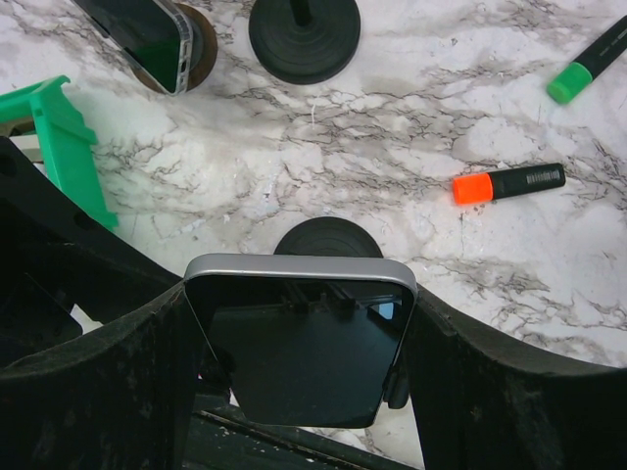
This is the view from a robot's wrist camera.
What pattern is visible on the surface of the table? Grey marble-like veining
I'm trying to figure out if the spot at pixel [401, 396] or the orange marker at [508, 182] is closer to the camera. Which? spot at pixel [401, 396]
Which sits in front relative to the camera, the spot at pixel [221, 130] or the phone at [294, 352]? phone at [294, 352]
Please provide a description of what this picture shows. A gripper holds a dark, glossy rectangular object with a silver edge above a light tabletop, on which there are round black bases, two highlighter-style markers, a phone-like device and a green plastic object.
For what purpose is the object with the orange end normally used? Highlighting or marking text
